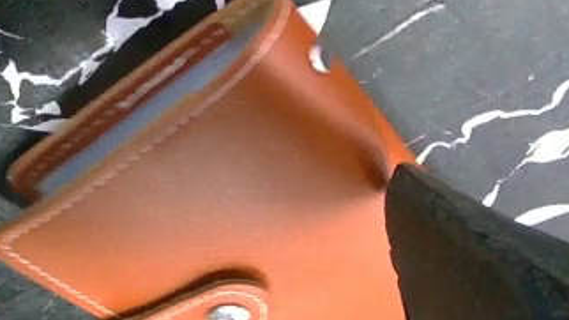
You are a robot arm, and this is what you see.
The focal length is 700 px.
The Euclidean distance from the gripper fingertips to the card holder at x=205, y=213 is 0.4 inches.
